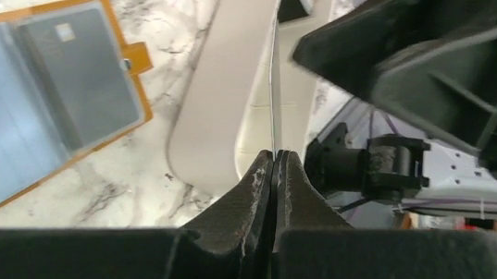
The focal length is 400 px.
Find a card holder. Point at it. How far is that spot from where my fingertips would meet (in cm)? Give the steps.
Where the fingertips would meet: at (278, 158), depth ≈ 14.9 cm
Card holder: at (23, 93), depth ≈ 24.0 cm
Forward = object depth − fingertip depth = 24.0 − 14.9 = 9.1 cm
Right of the fingertips ≈ -15.9 cm
Down from the fingertips ≈ -2.7 cm
Straight-line distance = √(forward² + right² + down²) = √(9.1² + (-15.9)² + (-2.7)²) = 18.5 cm
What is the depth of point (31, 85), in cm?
24.3
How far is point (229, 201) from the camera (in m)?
0.094
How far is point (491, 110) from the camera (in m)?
0.195
